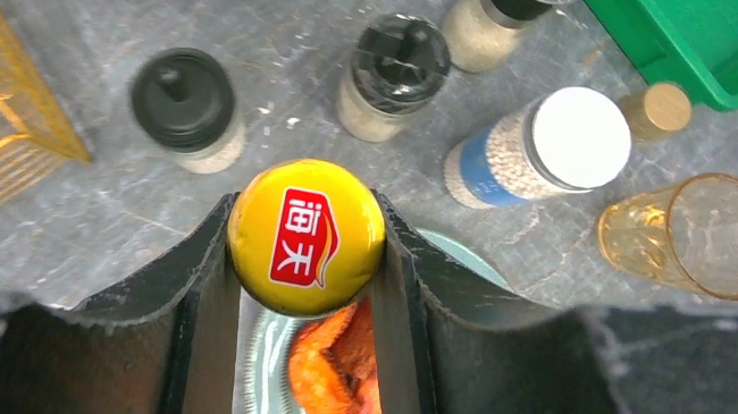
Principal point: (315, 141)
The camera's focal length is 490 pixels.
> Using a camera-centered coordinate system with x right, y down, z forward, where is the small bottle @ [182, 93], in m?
-0.078, -0.028, 0.287
